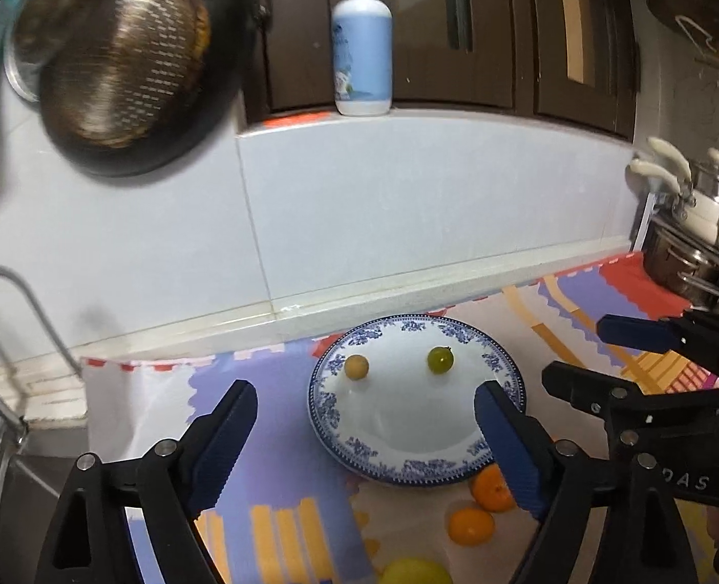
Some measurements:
What's the range from the camera to the spot at x=259, y=76? Round it. Answer: around 27 cm
What's the range from the camera to the spot at x=110, y=215? Round it. Answer: around 24 cm
What's the range from the camera to the spot at x=190, y=448? Round it. Answer: around 7 cm
What's the range from the camera to the spot at x=164, y=336? Round it. Answer: around 33 cm
What's the range from the camera to the spot at x=344, y=562? Round it. Answer: around 17 cm
What's the range from the camera to the spot at x=527, y=471? Round it. Answer: around 6 cm
Need depth of the spot at x=529, y=543 from the camera. Round it. Answer: around 16 cm
Measure the spot at x=164, y=336 to the spot at x=527, y=471, straight line. Round it. Answer: around 38 cm
